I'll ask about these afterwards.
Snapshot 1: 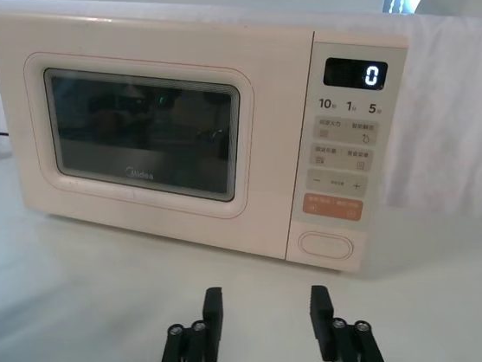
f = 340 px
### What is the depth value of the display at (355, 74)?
29.5 cm

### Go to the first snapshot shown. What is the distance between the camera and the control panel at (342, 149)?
32.0 cm

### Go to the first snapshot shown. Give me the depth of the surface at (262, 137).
33.8 cm

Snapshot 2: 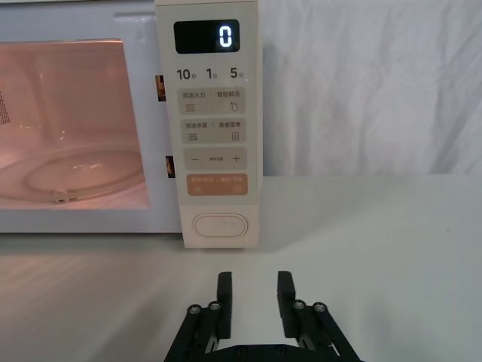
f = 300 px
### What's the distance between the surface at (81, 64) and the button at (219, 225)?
42.2 cm

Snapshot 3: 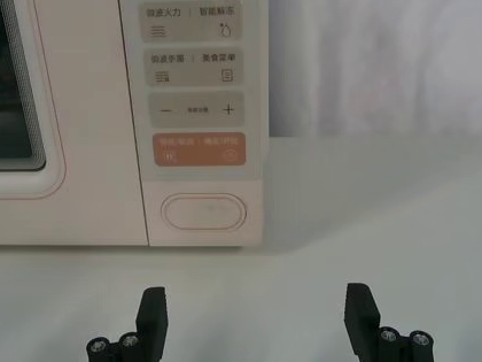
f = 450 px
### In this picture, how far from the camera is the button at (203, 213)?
30.8 cm

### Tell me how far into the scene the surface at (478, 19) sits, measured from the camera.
54.2 cm

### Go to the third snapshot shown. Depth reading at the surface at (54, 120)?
28.0 cm

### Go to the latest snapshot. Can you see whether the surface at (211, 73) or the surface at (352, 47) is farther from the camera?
the surface at (352, 47)

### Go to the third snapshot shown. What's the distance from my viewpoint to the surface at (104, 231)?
31.8 cm

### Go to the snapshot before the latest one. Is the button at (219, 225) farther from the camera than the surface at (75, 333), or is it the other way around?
the button at (219, 225)

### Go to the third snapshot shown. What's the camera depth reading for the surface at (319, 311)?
28.6 cm

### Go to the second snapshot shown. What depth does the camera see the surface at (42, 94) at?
53.1 cm

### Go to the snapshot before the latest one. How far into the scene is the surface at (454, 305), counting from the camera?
25.9 cm

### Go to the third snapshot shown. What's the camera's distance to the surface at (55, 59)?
26.2 cm

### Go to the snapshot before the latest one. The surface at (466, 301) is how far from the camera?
26.3 cm

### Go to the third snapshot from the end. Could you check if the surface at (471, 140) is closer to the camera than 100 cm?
yes

